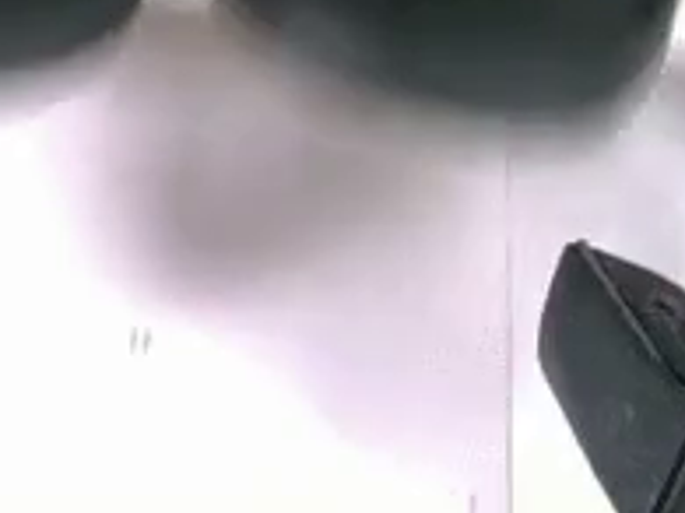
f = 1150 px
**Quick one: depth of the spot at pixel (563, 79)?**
0.151 metres

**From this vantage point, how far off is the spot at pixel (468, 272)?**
0.362 metres

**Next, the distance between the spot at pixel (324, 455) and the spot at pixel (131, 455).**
0.055 metres

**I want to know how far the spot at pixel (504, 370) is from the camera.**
0.351 metres

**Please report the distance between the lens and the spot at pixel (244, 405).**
0.331 metres

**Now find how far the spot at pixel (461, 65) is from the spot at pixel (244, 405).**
0.199 metres

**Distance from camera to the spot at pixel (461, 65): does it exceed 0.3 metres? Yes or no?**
no

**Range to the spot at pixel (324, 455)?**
0.331 metres

